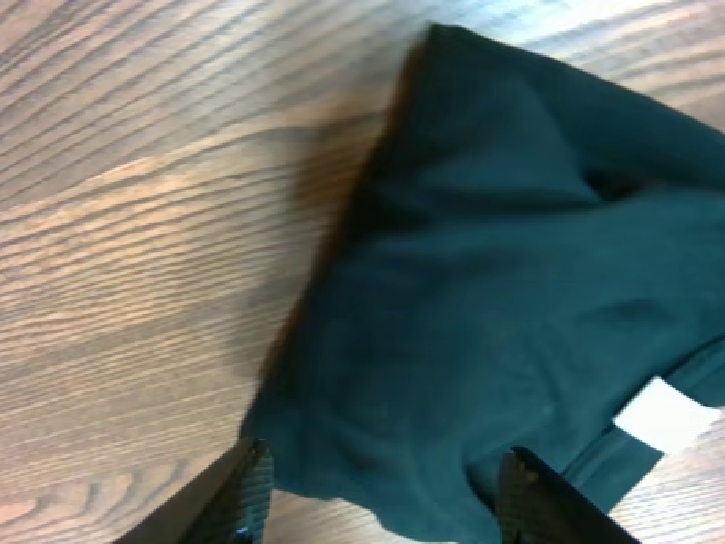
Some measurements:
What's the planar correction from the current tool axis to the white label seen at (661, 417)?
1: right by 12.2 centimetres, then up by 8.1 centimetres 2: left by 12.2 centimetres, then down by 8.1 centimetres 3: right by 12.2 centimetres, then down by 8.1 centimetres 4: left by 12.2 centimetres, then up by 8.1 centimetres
3

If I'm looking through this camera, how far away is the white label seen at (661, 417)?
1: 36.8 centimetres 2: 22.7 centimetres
2

